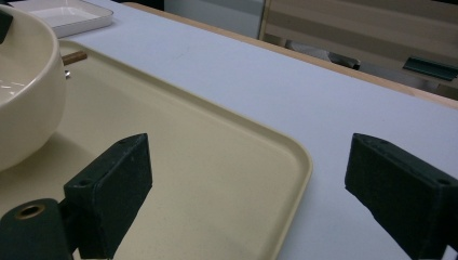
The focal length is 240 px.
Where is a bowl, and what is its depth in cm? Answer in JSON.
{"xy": [36, 122], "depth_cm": 13.9}
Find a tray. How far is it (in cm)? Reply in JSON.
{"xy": [232, 169], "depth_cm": 19.6}
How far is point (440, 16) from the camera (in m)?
1.04
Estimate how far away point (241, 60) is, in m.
0.37
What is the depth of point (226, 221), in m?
0.16
